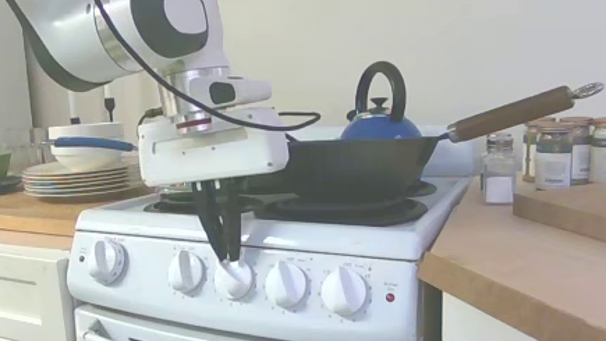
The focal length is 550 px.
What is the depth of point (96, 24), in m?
0.537
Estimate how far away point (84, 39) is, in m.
0.547
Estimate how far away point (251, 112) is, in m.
0.587
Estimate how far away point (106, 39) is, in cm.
53.6
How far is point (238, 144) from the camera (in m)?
0.610
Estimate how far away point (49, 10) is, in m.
0.565
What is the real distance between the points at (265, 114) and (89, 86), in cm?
19.5
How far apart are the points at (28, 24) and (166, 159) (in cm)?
21.3
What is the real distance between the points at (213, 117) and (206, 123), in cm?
1.8
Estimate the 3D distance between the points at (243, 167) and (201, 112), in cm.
7.9
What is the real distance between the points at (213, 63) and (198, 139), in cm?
9.0
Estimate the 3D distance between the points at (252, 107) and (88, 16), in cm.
18.8
